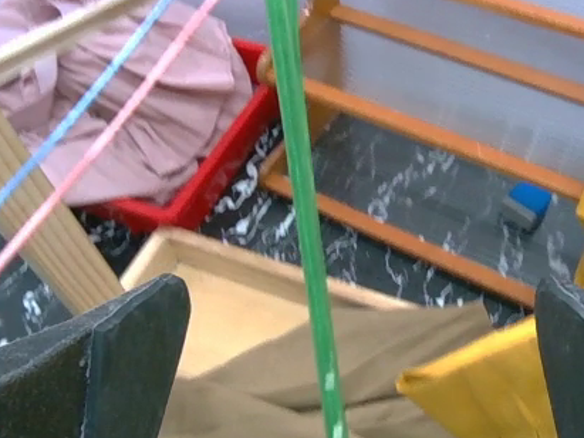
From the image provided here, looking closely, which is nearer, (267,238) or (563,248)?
(563,248)

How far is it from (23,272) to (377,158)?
43.1cm

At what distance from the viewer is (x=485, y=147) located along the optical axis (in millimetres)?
561

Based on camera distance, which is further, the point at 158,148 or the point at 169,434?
the point at 158,148

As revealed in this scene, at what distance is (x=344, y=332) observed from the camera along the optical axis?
0.592 m

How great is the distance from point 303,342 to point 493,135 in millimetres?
316

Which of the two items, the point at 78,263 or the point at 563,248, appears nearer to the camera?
the point at 78,263

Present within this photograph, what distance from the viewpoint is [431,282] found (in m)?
0.663

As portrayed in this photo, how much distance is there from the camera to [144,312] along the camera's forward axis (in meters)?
0.127

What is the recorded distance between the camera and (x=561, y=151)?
65.0 centimetres

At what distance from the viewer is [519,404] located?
26.7cm

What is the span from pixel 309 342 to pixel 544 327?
47.9 cm

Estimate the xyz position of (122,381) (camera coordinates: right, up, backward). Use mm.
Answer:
(-30, -29, -117)

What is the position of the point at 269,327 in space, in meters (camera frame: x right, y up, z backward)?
(-0.021, -0.113, -0.655)

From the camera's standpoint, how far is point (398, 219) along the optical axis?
71.8 cm

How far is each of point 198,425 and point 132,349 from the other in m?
0.449

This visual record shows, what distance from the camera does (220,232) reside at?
74.4 cm
